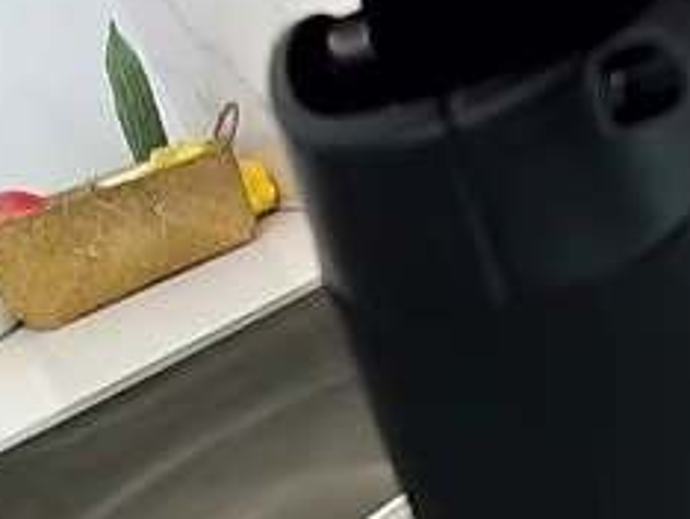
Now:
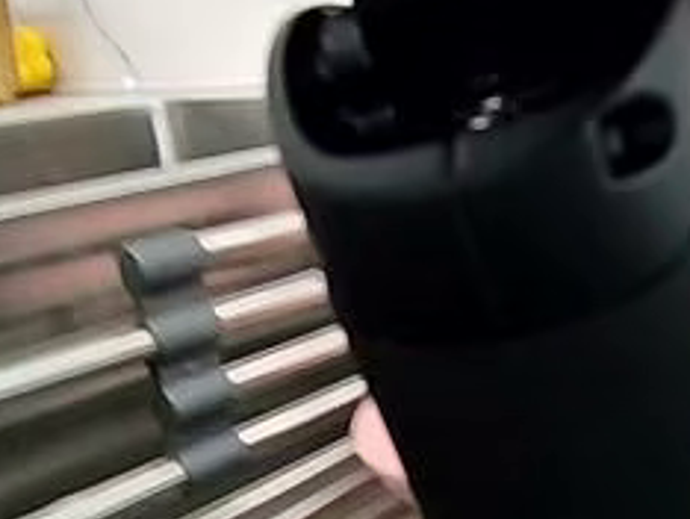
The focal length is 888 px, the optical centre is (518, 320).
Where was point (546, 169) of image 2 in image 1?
on the gripper
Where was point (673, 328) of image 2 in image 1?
on the gripper
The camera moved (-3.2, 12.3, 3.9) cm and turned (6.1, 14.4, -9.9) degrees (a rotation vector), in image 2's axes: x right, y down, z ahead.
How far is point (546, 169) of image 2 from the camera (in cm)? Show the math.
In image 1: it moves with the camera, so can't triangulate
Depth ≈ 4.8 cm
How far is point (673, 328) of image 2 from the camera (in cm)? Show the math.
In image 1: it moves with the camera, so can't triangulate
Depth ≈ 5.1 cm
